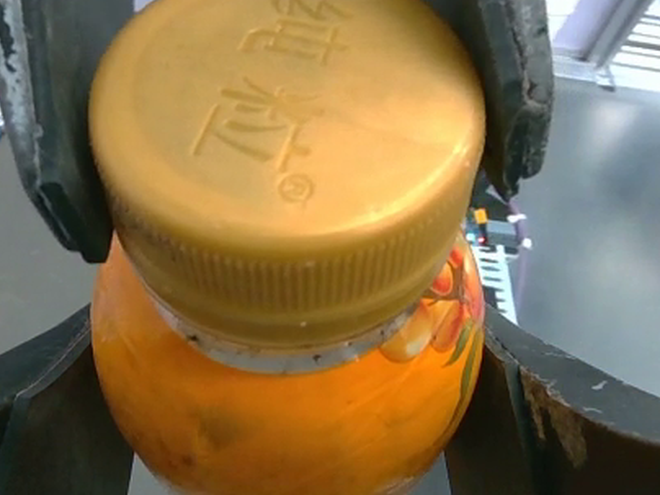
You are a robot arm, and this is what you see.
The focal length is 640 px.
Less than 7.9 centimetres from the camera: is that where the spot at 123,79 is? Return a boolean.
True
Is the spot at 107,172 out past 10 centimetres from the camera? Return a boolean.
False
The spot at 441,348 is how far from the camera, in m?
0.093 metres
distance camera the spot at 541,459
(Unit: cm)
8.9 centimetres
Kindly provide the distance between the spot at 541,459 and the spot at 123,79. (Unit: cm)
7.2 centimetres
